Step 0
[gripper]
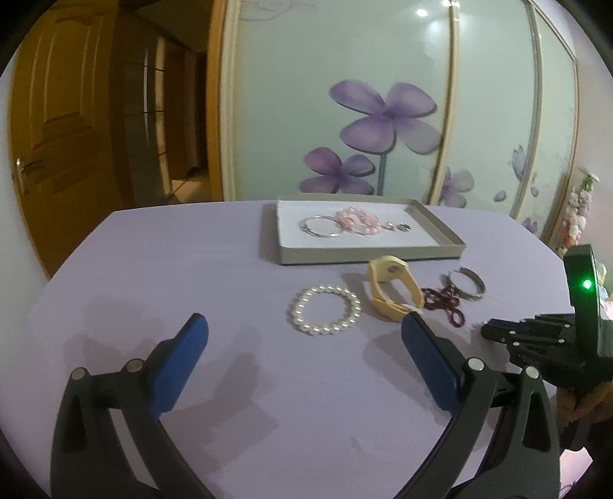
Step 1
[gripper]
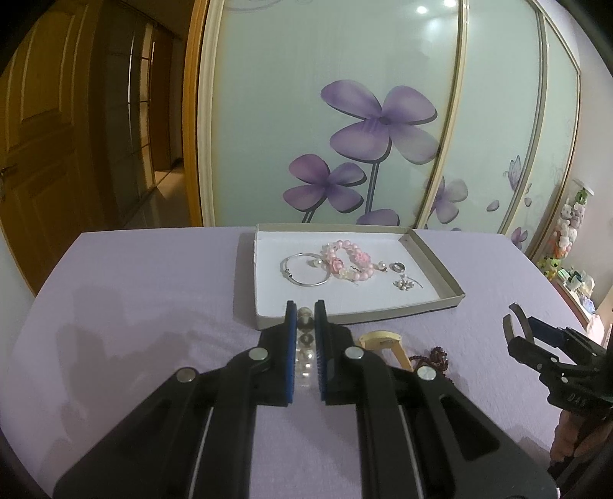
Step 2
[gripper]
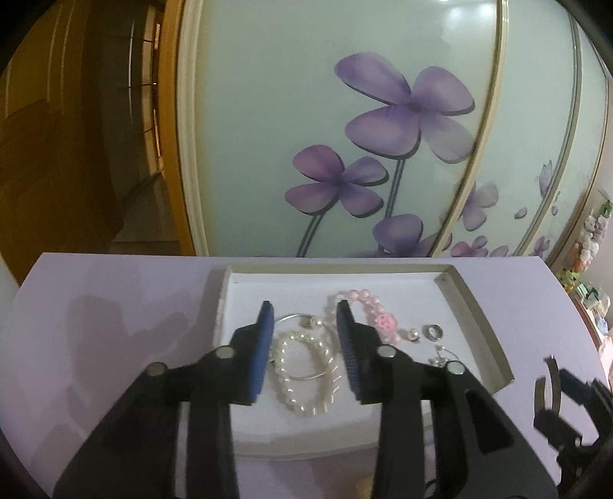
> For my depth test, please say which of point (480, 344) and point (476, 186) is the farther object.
Point (476, 186)
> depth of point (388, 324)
Approximately 22.7 cm
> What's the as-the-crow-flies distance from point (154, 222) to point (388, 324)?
Approximately 192.2 cm
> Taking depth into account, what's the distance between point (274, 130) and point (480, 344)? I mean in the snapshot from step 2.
Approximately 55.8 cm
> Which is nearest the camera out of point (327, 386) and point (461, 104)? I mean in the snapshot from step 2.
Point (327, 386)
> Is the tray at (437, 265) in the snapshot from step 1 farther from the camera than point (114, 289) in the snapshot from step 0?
Yep
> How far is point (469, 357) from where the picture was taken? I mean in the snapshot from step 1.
Approximately 23.2 cm
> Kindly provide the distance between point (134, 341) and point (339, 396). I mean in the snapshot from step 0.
Approximately 20.4 cm
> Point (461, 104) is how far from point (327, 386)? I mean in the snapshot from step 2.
Approximately 72.6 cm
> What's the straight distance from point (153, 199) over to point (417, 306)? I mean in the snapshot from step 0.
Approximately 242.9 cm
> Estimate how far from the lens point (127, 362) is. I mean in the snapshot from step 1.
Approximately 18.0 cm
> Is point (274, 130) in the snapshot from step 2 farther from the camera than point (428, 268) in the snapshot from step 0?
Yep
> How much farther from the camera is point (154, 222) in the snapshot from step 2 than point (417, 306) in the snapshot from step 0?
137.6 cm
